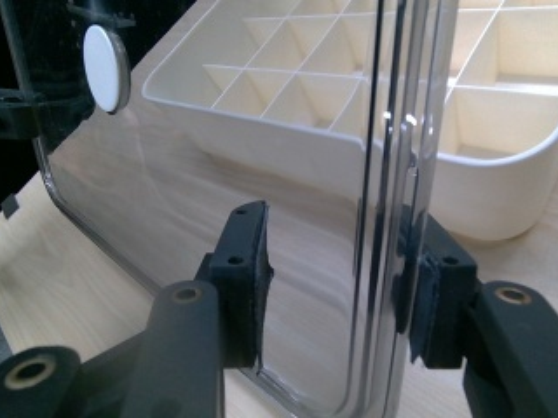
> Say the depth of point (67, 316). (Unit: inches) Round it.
About 13 in.
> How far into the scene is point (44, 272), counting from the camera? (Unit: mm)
About 376 mm.
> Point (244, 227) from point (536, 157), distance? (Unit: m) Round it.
About 0.11 m.
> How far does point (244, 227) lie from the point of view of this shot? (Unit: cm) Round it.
About 9 cm.
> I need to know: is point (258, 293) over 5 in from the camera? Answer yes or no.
No.
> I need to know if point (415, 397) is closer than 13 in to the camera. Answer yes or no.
Yes.
